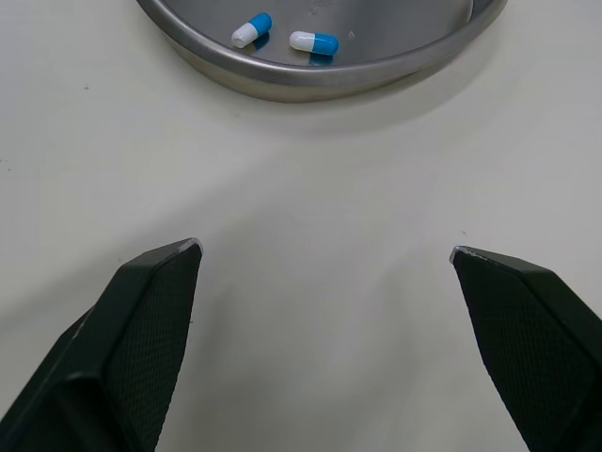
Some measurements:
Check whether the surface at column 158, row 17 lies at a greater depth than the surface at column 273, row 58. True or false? False.
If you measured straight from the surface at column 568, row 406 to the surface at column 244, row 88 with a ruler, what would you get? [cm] Roughly 13.4 cm.
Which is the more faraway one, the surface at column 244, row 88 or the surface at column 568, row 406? The surface at column 244, row 88.
